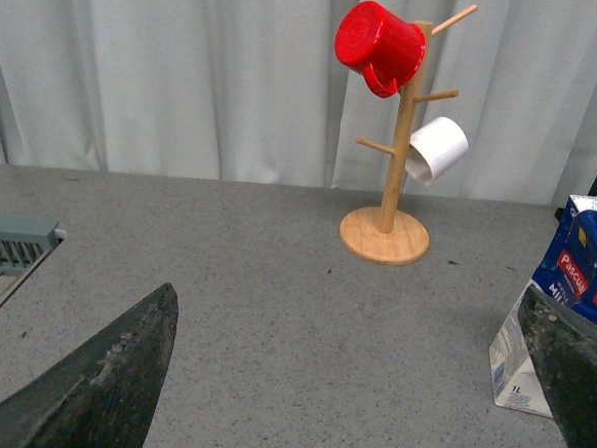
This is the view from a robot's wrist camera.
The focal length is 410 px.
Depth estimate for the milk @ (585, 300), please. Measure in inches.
11.4
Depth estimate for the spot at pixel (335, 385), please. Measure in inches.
15.5
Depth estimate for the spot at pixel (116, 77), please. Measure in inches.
25.3
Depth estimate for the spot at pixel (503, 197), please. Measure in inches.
27.8
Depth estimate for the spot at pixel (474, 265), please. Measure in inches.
21.9
